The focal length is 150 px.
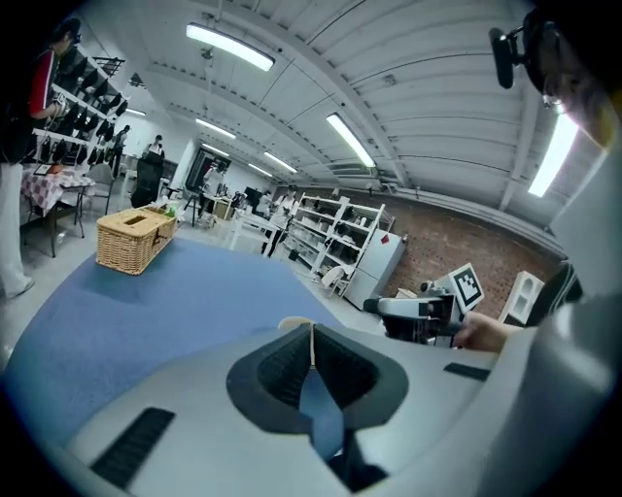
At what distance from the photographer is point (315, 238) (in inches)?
150.99

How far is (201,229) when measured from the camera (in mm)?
2830

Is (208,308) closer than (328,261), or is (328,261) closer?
(208,308)

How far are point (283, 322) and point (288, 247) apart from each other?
14.746 ft

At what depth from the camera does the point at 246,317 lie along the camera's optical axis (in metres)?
0.30

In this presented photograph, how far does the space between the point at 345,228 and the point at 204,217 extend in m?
3.61

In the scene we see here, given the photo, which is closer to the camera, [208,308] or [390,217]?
[208,308]

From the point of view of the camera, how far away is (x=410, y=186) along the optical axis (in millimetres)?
2731

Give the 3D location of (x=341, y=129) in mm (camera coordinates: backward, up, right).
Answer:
(-1745, 1755, 474)

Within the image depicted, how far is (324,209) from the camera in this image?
4108 mm

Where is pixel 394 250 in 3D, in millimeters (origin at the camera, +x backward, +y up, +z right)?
(-2267, -9, 1434)

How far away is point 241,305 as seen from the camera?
13.04 inches

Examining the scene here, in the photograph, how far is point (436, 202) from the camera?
2.13m

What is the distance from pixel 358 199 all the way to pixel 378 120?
2.13 metres

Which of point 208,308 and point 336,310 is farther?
point 336,310

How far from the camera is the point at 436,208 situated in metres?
2.27

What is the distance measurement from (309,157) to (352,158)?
1.45 m

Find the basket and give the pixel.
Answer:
(133, 239)
